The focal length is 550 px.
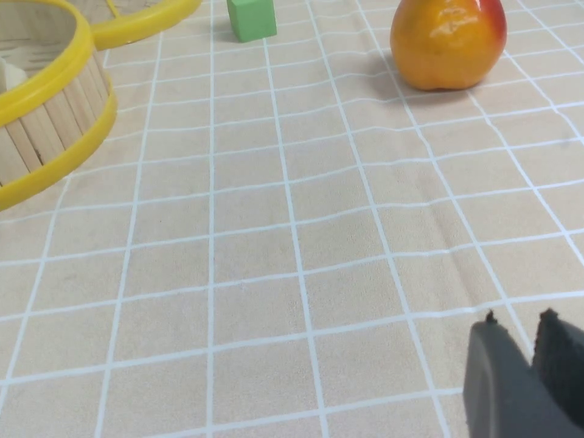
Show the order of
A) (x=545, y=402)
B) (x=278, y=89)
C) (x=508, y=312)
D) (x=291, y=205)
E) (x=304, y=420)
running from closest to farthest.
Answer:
1. (x=545, y=402)
2. (x=304, y=420)
3. (x=508, y=312)
4. (x=291, y=205)
5. (x=278, y=89)

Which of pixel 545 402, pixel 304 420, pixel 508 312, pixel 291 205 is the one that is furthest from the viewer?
pixel 291 205

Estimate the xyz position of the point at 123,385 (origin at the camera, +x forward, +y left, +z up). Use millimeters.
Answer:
(256, 78, -77)

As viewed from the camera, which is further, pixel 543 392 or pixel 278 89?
pixel 278 89

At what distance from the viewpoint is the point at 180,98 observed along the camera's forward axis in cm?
44.8

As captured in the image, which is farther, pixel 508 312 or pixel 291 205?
pixel 291 205

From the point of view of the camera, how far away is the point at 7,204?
0.361 meters

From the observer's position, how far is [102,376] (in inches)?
10.30

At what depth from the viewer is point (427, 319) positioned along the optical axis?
0.266 metres

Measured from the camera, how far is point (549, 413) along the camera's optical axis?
0.078 meters

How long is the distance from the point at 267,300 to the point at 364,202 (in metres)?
0.091

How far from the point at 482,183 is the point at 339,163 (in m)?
0.090

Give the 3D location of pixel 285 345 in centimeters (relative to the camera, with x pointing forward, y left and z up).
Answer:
(26.3, 0.3, -6.1)

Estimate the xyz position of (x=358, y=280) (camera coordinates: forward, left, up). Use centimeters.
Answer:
(28.8, -3.5, -3.2)

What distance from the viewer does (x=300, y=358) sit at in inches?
10.11

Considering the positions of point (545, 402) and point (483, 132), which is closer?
point (545, 402)

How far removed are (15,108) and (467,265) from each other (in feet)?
0.917

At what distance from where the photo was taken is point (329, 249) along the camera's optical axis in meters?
0.307

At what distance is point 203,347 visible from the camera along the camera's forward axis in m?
0.268

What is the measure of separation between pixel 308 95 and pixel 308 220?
0.471 feet

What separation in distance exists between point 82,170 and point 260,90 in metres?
0.150

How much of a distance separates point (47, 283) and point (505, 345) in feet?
0.907

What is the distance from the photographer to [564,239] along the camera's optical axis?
0.295m
